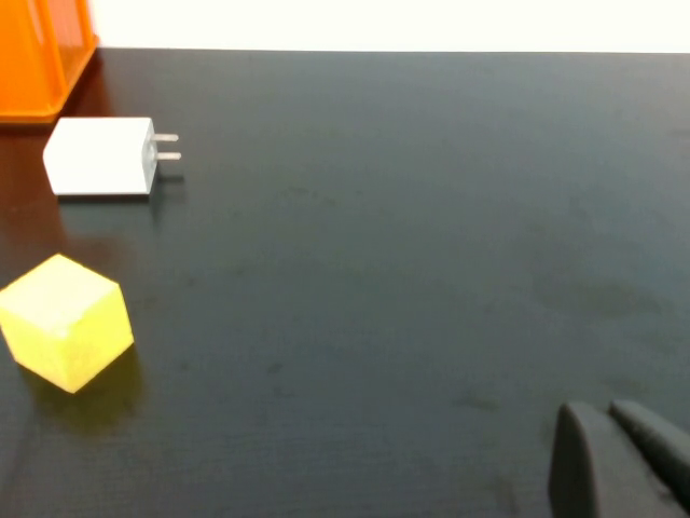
the charger or the yellow cube nearer to camera the yellow cube
The charger: how long? 74 millimeters
